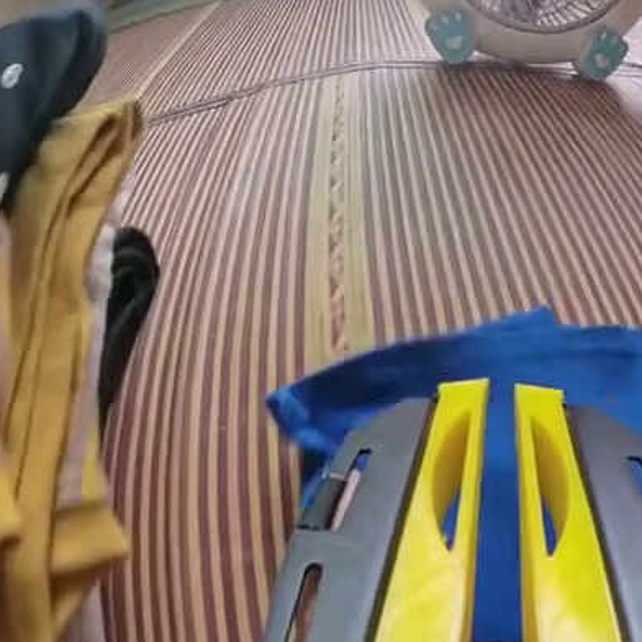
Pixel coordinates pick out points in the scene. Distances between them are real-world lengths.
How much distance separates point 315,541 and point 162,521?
7.69 inches

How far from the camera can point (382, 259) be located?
32.1cm

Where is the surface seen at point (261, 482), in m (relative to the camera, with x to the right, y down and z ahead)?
(-0.035, 0.082, 0.240)

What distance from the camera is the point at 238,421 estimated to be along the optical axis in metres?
0.27

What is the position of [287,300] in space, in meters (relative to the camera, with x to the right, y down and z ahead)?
(-0.022, -0.014, 0.315)

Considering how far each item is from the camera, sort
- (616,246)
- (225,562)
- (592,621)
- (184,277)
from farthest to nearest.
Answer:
(184,277) → (616,246) → (225,562) → (592,621)

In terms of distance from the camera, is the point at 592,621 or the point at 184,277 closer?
the point at 592,621

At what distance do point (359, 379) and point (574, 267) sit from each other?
0.561 ft

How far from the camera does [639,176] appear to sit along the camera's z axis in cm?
34.3

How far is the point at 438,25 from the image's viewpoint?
0.49 metres

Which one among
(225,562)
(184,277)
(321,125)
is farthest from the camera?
(321,125)

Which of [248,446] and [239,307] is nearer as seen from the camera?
[248,446]

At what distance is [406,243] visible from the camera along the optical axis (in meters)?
0.33

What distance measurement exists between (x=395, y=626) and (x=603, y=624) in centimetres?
3.3

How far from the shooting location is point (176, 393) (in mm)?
289

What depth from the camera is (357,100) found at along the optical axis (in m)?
0.49

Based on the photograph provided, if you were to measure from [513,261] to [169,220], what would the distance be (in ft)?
0.95

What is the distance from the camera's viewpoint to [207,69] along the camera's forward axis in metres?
0.69

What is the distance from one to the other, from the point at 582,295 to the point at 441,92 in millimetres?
322

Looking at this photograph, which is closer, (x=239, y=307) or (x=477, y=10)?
(x=239, y=307)

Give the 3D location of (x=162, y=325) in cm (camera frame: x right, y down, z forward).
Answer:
(-11.2, 0.0, 33.1)

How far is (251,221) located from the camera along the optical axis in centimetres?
37.8

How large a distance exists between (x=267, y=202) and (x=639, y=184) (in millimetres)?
321
